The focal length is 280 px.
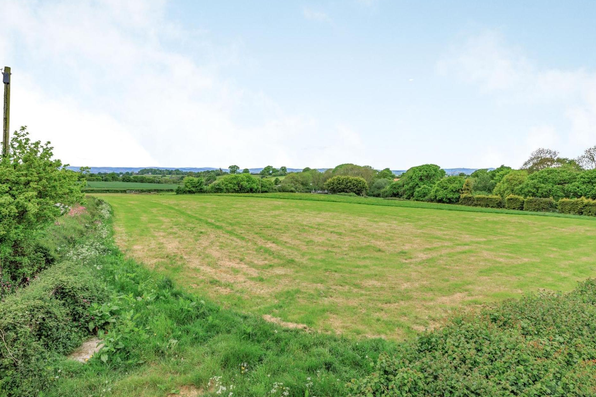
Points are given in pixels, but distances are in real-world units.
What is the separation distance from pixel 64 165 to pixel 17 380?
22.4 feet

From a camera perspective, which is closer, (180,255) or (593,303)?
(593,303)

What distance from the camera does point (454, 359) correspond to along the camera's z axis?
3.40m

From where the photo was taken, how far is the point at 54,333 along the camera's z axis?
202 inches

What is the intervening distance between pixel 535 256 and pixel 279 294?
14.3 meters

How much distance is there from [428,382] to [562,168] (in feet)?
219

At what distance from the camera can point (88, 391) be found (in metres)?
4.22

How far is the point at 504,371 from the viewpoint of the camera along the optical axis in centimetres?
311

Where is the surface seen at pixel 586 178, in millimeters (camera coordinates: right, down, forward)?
(46369, -3118, 45791)

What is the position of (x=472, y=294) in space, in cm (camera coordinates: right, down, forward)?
(574, 318, 939)

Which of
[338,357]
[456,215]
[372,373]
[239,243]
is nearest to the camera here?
[372,373]

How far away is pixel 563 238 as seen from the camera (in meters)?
20.6

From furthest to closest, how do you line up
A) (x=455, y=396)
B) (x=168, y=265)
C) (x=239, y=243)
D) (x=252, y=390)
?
(x=239, y=243) > (x=168, y=265) > (x=252, y=390) > (x=455, y=396)

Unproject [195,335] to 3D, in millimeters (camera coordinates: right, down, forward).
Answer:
(-2177, 2919, 6052)

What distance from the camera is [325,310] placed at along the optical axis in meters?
7.85

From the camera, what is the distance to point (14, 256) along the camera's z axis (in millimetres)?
7768

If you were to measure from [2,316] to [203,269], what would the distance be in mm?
7072

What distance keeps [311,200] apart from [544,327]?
2013 inches

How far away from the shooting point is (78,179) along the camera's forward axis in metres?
9.33

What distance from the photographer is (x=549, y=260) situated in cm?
1419

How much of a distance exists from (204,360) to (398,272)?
29.0 feet

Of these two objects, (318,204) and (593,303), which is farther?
(318,204)

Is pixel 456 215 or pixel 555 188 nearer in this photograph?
pixel 456 215
